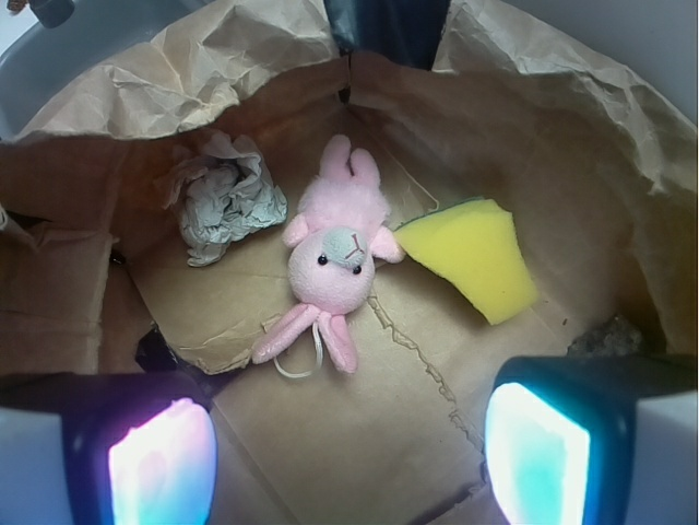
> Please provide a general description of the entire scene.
The camera looks down past two brightly lit gripper fingers into a space lined with creased brown paper. A pink plush bunny lies in the middle, with a crumpled wad of pale grey paper on the left and a yellow sponge with a green edge on the right. A small, dark, rough-looking lump is also visible near the right side.
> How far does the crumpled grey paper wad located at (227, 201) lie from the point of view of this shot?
17.0 cm
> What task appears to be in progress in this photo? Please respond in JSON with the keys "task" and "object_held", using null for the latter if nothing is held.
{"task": "possibly preparing to pick up an item with the gripper", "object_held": null}
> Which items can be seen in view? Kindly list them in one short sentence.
In view are a pink plush bunny, a yellow sponge, a crumpled grey paper wad, a dark lump, brown paper lining and two lit gripper fingers.
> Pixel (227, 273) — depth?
18.5 cm
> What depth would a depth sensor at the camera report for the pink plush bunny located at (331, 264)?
14.7 cm
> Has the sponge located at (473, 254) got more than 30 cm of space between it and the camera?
no
